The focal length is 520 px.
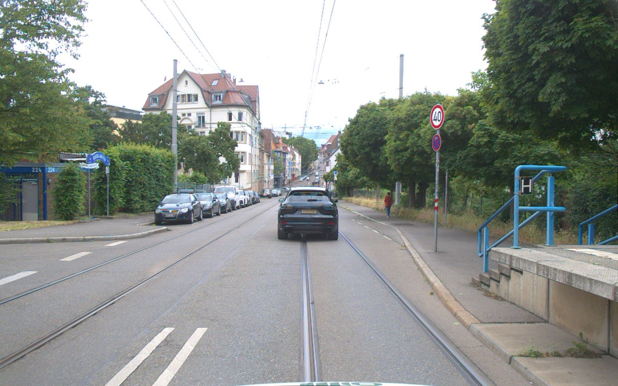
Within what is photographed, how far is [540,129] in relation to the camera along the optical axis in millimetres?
10777

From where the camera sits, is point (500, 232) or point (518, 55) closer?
point (518, 55)

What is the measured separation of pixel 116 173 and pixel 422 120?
50.1 ft

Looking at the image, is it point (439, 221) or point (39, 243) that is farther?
point (439, 221)

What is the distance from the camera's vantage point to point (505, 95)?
10.8 m

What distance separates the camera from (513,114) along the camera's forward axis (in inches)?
438

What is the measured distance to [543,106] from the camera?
10362 mm

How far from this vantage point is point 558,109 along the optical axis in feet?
30.1

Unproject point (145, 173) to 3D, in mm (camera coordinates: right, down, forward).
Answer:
(-9774, -888, 30036)

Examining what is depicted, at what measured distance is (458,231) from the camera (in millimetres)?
20567

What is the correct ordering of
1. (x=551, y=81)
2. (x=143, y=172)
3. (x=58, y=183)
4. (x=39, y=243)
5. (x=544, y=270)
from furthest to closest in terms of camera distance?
1. (x=143, y=172)
2. (x=58, y=183)
3. (x=39, y=243)
4. (x=551, y=81)
5. (x=544, y=270)

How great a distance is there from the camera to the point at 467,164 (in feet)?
58.0

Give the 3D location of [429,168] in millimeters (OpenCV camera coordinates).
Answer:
(5391, -944, 24243)

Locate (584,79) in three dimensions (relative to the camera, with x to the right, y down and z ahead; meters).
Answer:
(4.72, -1.83, 9.08)

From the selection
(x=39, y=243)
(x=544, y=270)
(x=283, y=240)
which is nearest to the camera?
(x=544, y=270)

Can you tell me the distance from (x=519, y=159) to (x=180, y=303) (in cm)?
1146

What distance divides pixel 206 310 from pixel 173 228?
16.2 meters

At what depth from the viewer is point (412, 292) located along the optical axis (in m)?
8.32

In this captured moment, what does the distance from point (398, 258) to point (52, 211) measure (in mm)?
19626

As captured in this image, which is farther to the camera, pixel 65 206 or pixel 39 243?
pixel 65 206

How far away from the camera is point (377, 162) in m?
30.6

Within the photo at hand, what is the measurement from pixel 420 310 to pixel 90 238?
11.6 metres

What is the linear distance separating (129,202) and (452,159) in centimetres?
1835
